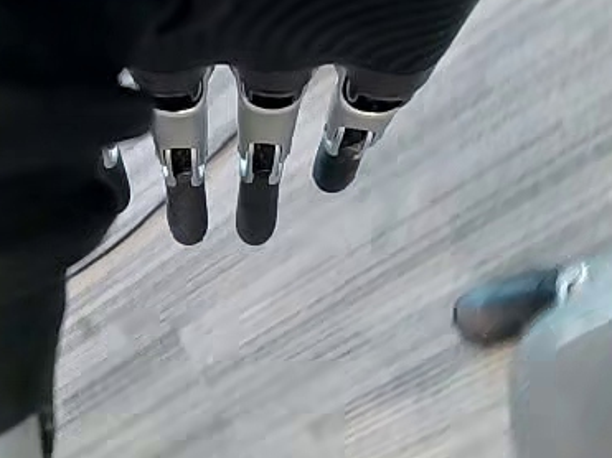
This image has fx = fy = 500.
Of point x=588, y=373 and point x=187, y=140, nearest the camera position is point x=187, y=140.
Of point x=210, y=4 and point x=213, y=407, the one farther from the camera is point x=213, y=407.
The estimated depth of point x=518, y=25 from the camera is 0.564 m.
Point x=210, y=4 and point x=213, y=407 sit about 0.586 m from each other.
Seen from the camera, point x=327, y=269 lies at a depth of 0.572 m.
